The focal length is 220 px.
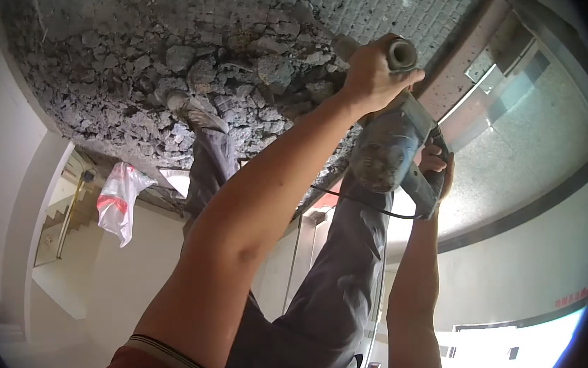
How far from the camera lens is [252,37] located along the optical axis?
1.529 feet

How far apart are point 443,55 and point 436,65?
3.5cm

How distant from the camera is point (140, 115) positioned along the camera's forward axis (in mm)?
775

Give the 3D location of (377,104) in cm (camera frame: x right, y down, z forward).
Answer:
(11.0, -10.1, 25.4)

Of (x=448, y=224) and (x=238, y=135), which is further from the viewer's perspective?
(x=448, y=224)

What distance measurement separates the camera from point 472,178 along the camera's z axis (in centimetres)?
84.0

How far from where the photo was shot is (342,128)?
25.6cm

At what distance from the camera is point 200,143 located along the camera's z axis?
0.634 metres

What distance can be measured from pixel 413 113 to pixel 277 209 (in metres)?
0.299

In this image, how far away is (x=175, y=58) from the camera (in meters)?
0.501

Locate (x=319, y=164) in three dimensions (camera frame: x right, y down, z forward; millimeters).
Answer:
(31, -23, 258)

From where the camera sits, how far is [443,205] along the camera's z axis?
1.155 metres

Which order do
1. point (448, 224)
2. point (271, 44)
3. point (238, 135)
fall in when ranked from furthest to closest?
point (448, 224) → point (238, 135) → point (271, 44)

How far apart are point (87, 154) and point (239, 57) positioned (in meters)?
2.109

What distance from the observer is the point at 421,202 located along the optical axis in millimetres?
348

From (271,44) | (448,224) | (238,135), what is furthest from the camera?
(448,224)

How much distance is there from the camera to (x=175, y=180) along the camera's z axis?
4.486 feet

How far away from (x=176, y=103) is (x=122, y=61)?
1.004ft

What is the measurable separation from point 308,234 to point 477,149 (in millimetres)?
1160

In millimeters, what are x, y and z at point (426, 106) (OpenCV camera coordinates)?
(388, -215, 518)

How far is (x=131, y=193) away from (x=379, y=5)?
1.808 metres
